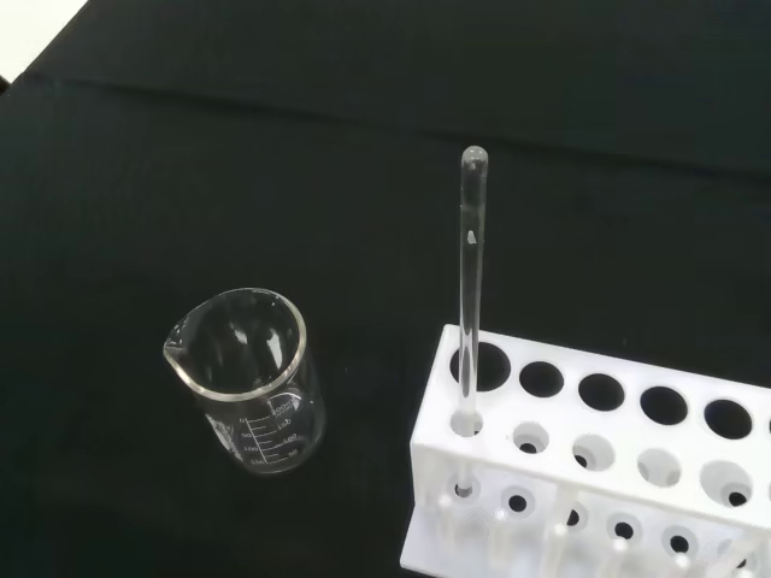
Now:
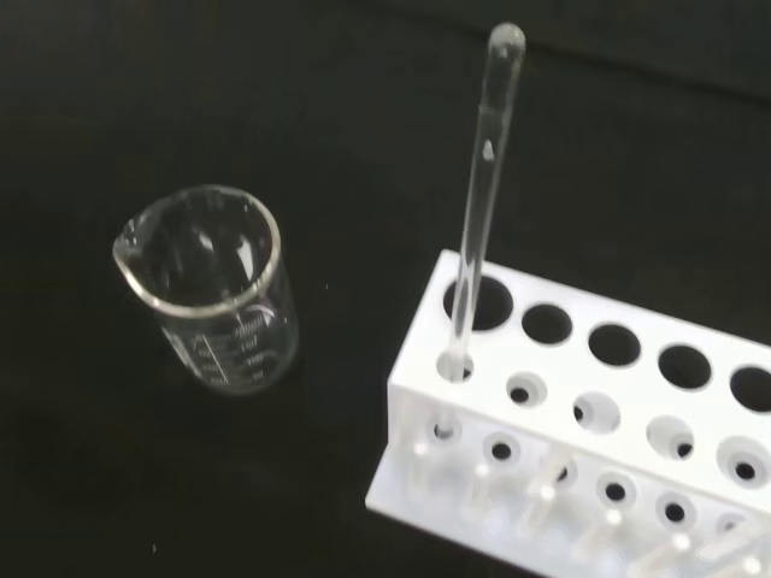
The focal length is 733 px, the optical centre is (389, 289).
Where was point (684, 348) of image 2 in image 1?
[662, 389]
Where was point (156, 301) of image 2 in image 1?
[202, 389]
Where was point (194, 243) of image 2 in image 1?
[231, 338]
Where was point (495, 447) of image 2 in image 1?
[511, 499]
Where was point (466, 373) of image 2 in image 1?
[477, 428]
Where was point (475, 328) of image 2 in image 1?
[479, 388]
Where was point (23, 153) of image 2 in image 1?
[67, 278]
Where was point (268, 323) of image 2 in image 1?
[296, 407]
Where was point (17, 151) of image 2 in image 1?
[61, 277]
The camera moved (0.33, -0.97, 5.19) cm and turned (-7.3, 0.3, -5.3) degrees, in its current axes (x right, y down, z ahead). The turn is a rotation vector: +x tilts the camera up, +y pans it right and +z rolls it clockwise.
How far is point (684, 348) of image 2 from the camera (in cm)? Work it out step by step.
In image 1: (662, 389)
Lens distortion: small
Without the rotation = (662, 389) rotated by (7.3, -0.3, 5.3) degrees = (649, 319)
Parallax in x = 649 - 684 = -35 px
Pixels from centre = 649 - 389 = 260 px
Depth = (focal length * move right - pixels from centre * move ahead) / parallax = (733 * 0.33 - 260 * 5.19) / (-35) = (241.89 - 1349.4) / (-35) = -1107.51 / (-35) = 31.6 cm
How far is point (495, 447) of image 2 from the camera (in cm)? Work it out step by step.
In image 1: (511, 499)
Lens distortion: small
Without the rotation = (511, 499) rotated by (7.3, -0.3, 5.3) degrees = (489, 411)
Parallax in y = 411 - 447 = -36 px
Pixels from centre = 411 - 289 = 122 px
Depth = (focal length * move down - pixels from centre * move ahead) / parallax = (733 * (-0.97) - 122 * 5.19) / (-36) = (-711.01 - 633.18) / (-36) = -1344.19 / (-36) = 37.3 cm
